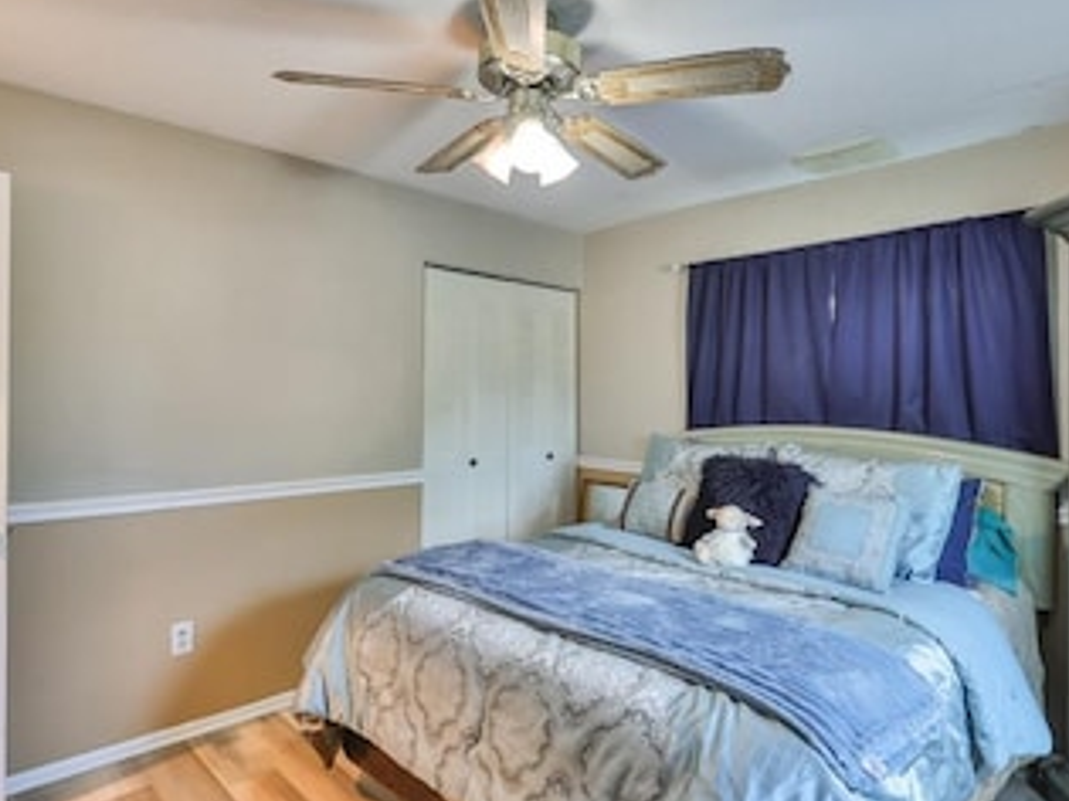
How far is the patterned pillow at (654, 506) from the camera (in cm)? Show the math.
Endpoints: (627, 495), (689, 510)
Actual span ≈ 27.3 cm
Span in the image = √((689 − 627)² + (510 − 495)²) = 64 px
Focal length ≈ 740 px
Depth = focal length × actual span ÷ span in the image = 740 × 27.3 ÷ 64 = 315.7 cm
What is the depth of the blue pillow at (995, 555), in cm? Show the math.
Endpoints: (994, 509), (994, 588)
Actual span ≈ 28.3 cm
Span in the image = 588 − 509 = 79 px
Depth = focal length × actual span ÷ span in the image = 740 × 28.3 ÷ 79 = 265.1 cm
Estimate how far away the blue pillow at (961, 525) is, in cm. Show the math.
Endpoints: (966, 477), (951, 584)
Actual span ≈ 37.4 cm
Span in the image = √((966 − 951)² + (584 − 477)²) = 108 px
Depth = focal length × actual span ÷ span in the image = 740 × 37.4 ÷ 108 = 256.3 cm
